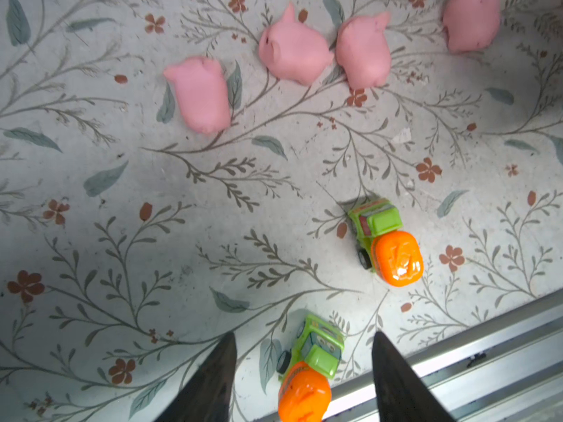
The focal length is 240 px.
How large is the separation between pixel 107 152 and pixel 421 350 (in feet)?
0.830

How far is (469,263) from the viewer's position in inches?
6.52

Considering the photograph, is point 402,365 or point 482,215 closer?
point 402,365

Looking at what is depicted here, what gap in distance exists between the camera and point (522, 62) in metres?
0.171

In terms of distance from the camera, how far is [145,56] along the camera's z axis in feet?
0.558

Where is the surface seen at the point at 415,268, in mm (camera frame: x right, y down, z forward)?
(78, 31, 130)

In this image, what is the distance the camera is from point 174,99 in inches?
6.66

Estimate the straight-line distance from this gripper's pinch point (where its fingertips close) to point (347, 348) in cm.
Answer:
9.0

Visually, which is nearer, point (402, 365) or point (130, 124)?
point (402, 365)

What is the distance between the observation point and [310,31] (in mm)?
147

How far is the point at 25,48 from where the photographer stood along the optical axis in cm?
17.0

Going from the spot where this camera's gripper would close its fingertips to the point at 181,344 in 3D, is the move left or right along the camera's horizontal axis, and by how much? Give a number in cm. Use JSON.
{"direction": "left", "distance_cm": 7.3}

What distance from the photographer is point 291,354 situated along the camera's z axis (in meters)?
0.161

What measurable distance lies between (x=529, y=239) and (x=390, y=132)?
134mm

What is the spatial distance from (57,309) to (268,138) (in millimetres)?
170

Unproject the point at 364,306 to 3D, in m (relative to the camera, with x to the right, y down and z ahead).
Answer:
(0.060, 0.064, 0.165)

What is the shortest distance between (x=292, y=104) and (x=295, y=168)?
43mm

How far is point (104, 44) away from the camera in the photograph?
0.558ft

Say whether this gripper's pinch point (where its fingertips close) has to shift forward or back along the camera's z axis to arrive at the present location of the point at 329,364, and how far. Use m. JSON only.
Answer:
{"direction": "forward", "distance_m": 0.040}

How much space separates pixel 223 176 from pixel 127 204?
65mm

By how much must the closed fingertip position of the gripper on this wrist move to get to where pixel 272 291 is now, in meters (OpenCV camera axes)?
(-0.014, 0.001, 0.071)

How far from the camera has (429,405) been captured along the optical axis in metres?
0.058

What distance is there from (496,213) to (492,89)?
91 mm

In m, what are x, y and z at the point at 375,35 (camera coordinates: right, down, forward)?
(0.060, -0.105, 0.146)
